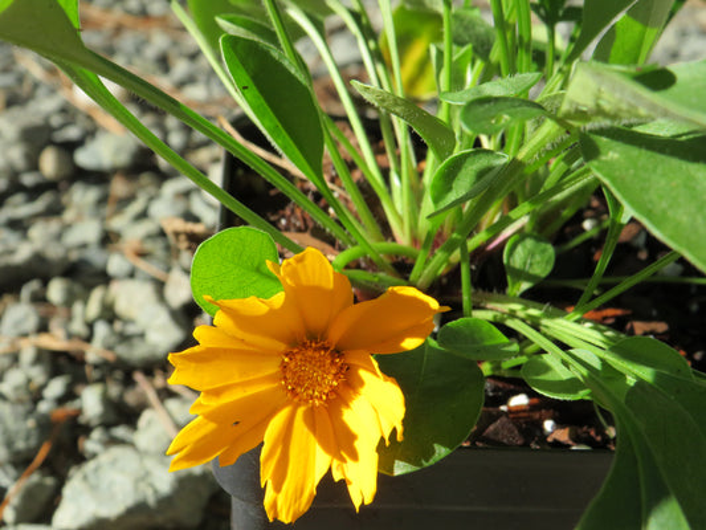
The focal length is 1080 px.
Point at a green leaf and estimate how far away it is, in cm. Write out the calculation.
Pixel: (277, 100)
Edges: (236, 36), (322, 176)
Size in the image = √((322 − 236)² + (176 − 36)²) = 164 px
Actual size ≈ 2.6 cm
Depth = focal length × actual size / size in the image = 1080 × 2.6 / 164 = 17.1 cm
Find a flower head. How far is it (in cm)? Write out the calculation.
Pixel: (300, 383)
Edges: (170, 468), (411, 288)
Size in the image = √((411 − 170)² + (468 − 288)²) = 301 px
Actual size ≈ 4.6 cm
Depth = focal length × actual size / size in the image = 1080 × 4.6 / 301 = 16.5 cm
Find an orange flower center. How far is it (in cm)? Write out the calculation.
Pixel: (313, 371)
Edges: (286, 388), (341, 353)
Size in the image = √((341 − 286)² + (388 − 353)²) = 65 px
Actual size ≈ 1.0 cm
Depth = focal length × actual size / size in the image = 1080 × 1.0 / 65 = 16.6 cm
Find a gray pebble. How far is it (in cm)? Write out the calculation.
Pixel: (107, 153)
Edges: (74, 157), (141, 149)
Size in the image = √((141 − 74)² + (157 − 149)²) = 67 px
Actual size ≈ 2.1 cm
Depth = focal length × actual size / size in the image = 1080 × 2.1 / 67 = 33.9 cm
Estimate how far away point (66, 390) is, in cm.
28.1
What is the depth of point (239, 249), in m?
0.164
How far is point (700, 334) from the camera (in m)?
0.222
